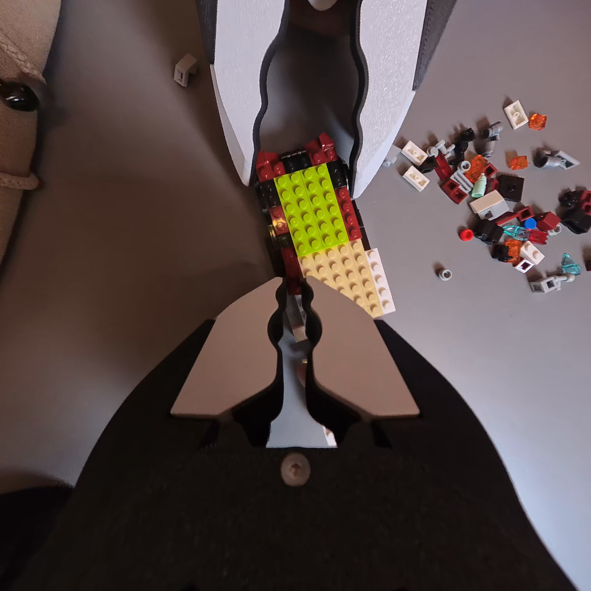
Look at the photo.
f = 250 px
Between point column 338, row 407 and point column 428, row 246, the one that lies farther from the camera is point column 428, row 246.
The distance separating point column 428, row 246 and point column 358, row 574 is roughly 6.9 inches.
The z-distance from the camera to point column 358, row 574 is 1.5 inches.
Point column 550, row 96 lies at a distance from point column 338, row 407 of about 10.2 inches.
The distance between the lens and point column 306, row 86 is 6.6 inches.
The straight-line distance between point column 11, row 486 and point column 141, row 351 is 4.7 inches.
